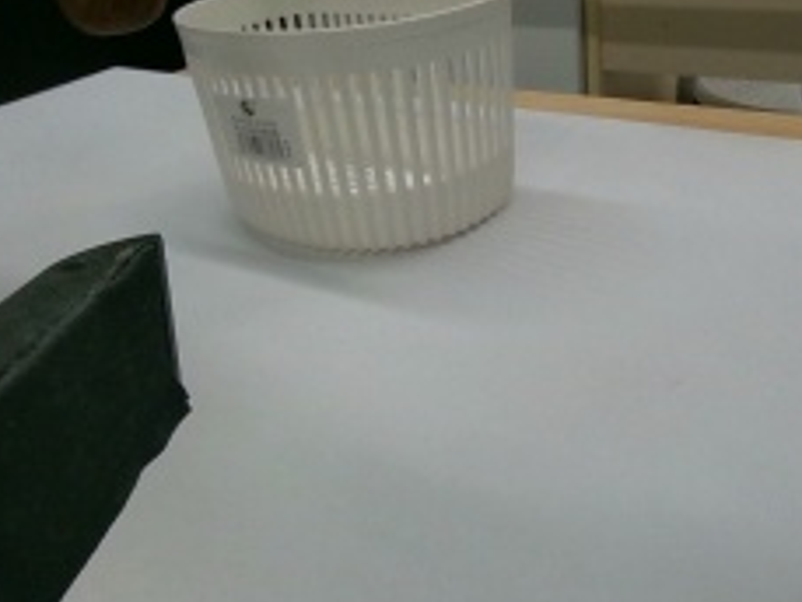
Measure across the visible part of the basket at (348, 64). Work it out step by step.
Actual size ≈ 13.8 cm
Edges: (205, 110), (511, 18)
Apparent size = √((511 - 205)² + (110 - 18)²) = 320 px
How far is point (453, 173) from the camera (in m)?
0.33
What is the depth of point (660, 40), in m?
1.50
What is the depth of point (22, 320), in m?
0.07
